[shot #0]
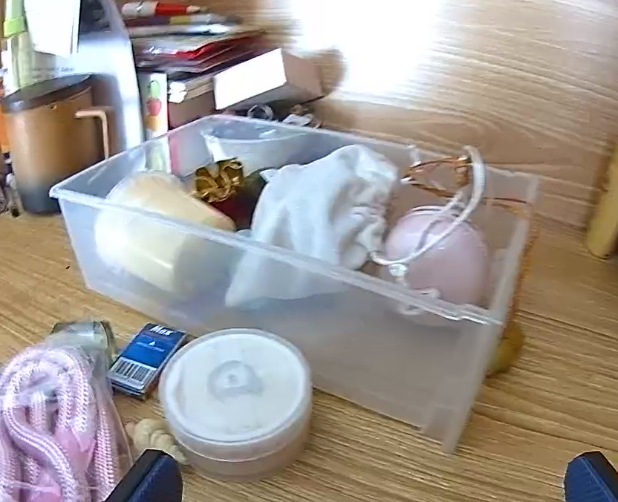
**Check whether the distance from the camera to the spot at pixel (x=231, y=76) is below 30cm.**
No.

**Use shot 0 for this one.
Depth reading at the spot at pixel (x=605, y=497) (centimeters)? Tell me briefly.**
Roughly 7.0cm.

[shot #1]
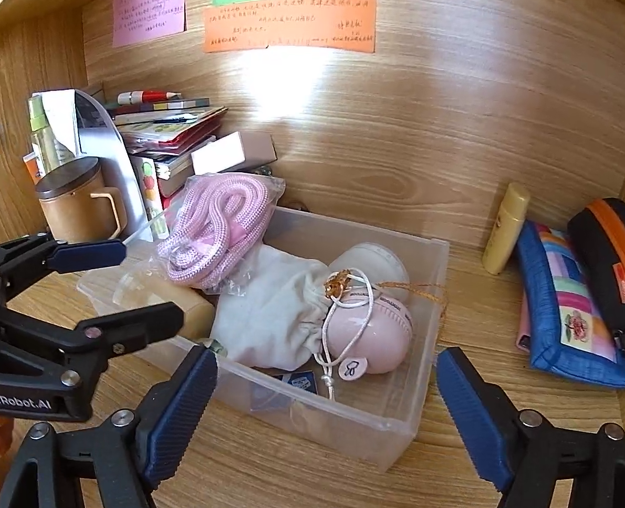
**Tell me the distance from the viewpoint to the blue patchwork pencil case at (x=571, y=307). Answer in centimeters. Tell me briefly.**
Maybe 19.9cm.

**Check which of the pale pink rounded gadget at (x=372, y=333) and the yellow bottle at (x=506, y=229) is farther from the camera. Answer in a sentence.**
The farther one is the yellow bottle.

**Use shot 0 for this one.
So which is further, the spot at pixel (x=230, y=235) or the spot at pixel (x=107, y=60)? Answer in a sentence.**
The spot at pixel (x=107, y=60) is the farther one.

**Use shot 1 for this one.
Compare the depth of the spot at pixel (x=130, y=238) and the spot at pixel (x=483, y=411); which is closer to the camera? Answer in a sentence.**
That's the spot at pixel (x=483, y=411).

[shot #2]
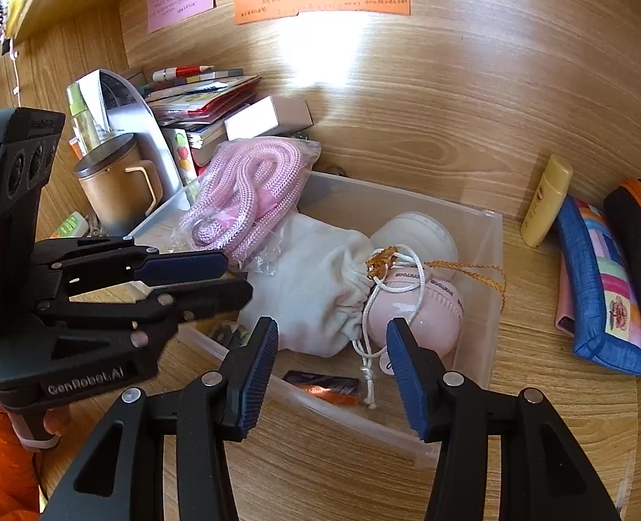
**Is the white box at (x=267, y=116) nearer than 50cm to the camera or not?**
Yes.

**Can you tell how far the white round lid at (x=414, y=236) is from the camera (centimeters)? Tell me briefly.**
Roughly 17.4cm from the viewpoint.

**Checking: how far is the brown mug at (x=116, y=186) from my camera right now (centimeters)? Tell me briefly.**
Roughly 25.0cm.

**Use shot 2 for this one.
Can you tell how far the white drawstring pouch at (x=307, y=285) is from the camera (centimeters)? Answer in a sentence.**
That's 15.5cm.

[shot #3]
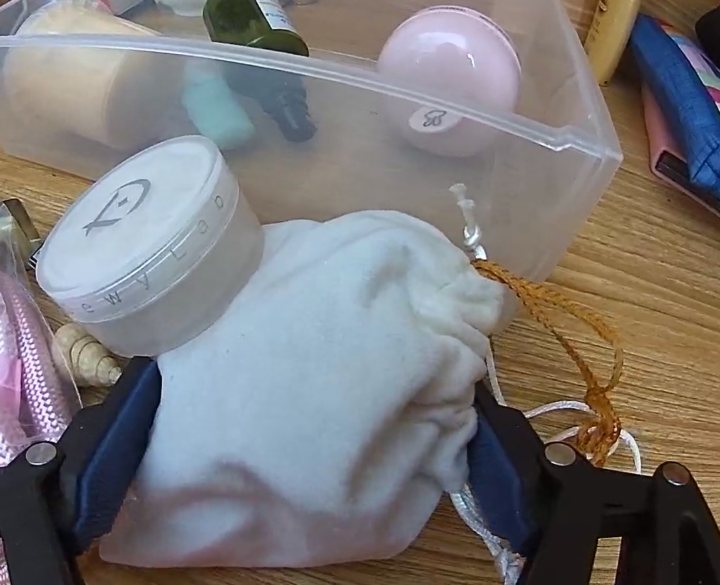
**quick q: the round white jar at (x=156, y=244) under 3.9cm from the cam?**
No.

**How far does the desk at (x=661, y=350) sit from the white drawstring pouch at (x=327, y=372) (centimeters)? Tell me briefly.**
Best guess: 14.9cm.

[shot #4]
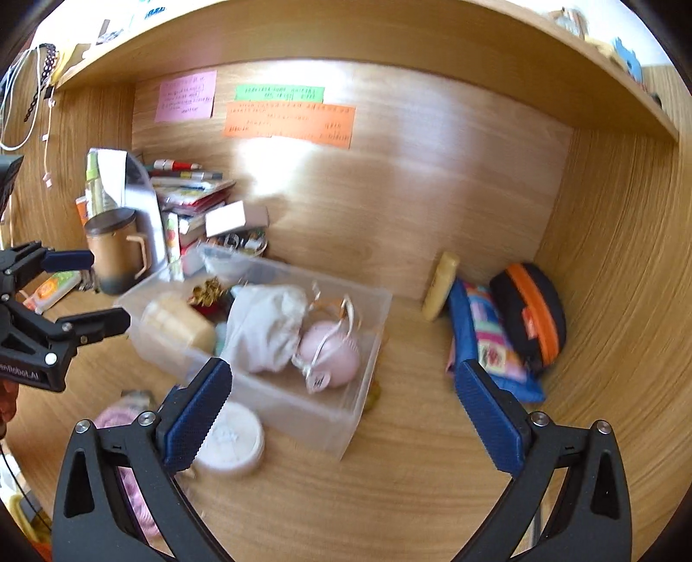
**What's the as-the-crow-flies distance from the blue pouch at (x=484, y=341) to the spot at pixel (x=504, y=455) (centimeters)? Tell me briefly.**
22.9cm or so.

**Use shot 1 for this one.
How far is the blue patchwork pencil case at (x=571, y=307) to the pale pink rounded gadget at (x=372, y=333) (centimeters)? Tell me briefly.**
Roughly 17.3cm.

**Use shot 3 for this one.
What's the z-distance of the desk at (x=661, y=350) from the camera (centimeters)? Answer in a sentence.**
The depth is 15.0cm.

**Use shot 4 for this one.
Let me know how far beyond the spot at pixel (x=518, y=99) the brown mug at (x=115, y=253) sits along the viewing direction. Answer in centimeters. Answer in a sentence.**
The gap is 4.1cm.

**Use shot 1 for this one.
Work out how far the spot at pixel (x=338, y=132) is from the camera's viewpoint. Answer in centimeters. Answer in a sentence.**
Its depth is about 35.1cm.

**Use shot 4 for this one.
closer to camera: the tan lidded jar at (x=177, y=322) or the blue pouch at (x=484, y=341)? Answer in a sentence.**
The tan lidded jar is closest.

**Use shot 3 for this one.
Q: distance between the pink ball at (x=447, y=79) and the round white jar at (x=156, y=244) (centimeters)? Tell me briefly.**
11.4cm

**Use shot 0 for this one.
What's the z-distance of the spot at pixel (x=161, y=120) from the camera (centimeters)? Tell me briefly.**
Around 38.9cm.

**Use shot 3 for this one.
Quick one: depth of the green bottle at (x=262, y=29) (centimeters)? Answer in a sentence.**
The depth is 16.5cm.

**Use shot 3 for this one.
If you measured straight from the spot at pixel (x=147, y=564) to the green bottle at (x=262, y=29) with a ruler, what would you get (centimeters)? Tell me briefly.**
About 20.1cm.

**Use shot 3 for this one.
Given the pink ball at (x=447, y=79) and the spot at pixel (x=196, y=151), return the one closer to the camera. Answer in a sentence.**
The spot at pixel (x=196, y=151) is closest.

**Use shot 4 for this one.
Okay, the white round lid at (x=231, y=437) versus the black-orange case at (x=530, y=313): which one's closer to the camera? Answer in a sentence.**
I'd say the white round lid.

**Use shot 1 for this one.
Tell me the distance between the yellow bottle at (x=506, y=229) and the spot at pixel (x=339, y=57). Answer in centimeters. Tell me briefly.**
Around 25.0cm, point to point.

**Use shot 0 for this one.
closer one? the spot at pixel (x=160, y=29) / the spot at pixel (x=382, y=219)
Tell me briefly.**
the spot at pixel (x=382, y=219)

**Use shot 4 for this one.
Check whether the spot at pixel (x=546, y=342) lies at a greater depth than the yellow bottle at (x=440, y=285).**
No.

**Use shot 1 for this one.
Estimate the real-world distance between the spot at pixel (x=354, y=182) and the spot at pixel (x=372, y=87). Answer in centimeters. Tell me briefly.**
Around 11.5cm, point to point.

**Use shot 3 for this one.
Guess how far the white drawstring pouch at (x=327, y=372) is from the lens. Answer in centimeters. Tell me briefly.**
Roughly 8.2cm from the viewpoint.

